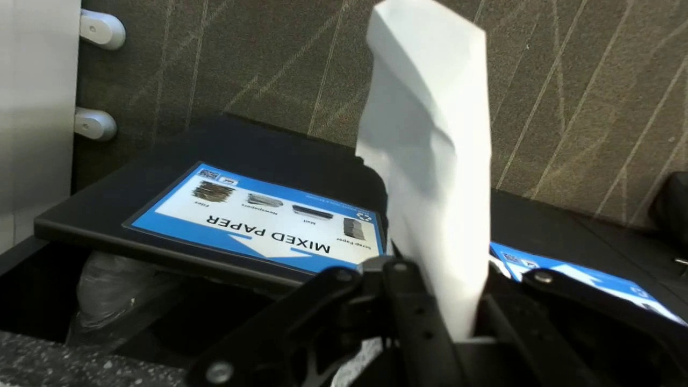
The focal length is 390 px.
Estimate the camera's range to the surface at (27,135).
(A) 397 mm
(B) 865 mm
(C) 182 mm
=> B
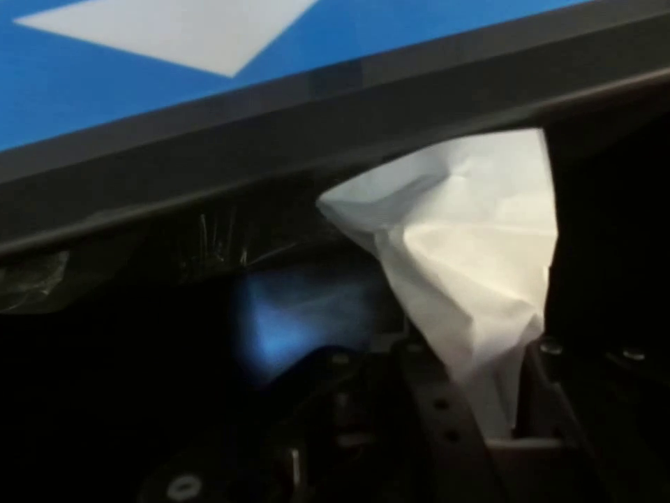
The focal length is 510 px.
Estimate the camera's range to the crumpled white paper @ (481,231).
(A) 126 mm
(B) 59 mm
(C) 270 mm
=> A
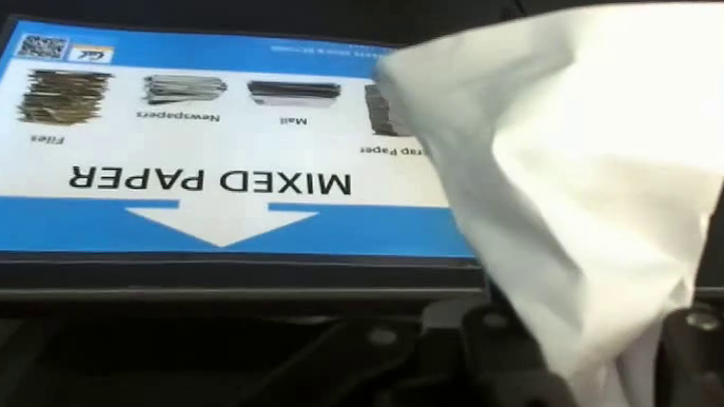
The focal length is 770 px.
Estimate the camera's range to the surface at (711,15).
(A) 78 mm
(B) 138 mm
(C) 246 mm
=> B
